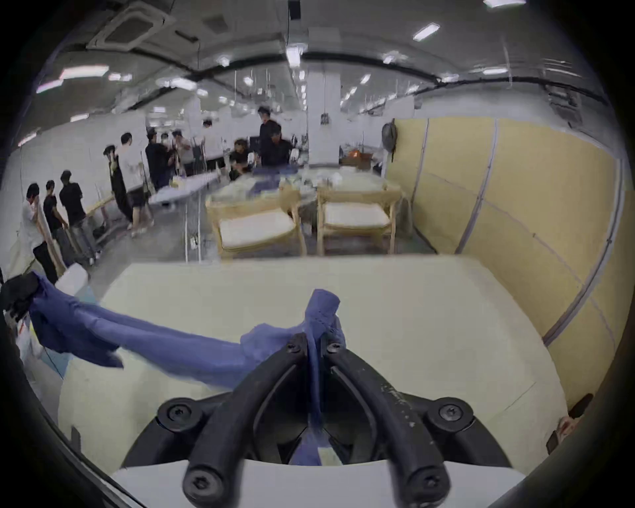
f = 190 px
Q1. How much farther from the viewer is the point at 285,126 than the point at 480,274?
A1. roughly 4.55 meters

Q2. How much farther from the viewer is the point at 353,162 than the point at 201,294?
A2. roughly 4.93 meters

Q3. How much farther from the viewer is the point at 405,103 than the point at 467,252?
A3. roughly 0.77 meters

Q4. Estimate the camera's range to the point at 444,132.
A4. roughly 1.25 meters

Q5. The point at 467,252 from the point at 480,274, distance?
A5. roughly 0.62 meters

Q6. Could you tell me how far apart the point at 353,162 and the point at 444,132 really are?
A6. roughly 4.65 meters

